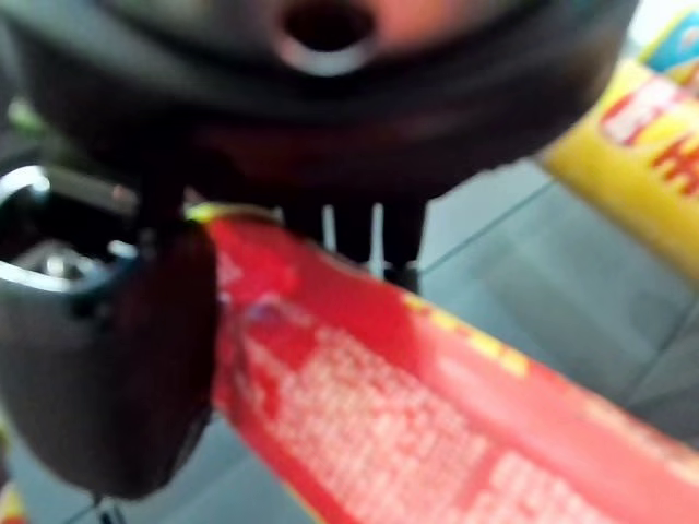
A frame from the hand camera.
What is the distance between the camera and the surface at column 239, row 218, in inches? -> 4.0 in.
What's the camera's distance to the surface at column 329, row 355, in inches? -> 3.2 in.
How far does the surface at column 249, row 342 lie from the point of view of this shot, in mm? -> 86 mm.
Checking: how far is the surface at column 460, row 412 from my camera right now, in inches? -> 2.8 in.
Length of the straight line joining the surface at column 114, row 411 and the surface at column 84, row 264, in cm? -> 3.1 cm.
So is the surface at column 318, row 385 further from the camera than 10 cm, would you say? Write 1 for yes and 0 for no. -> 0
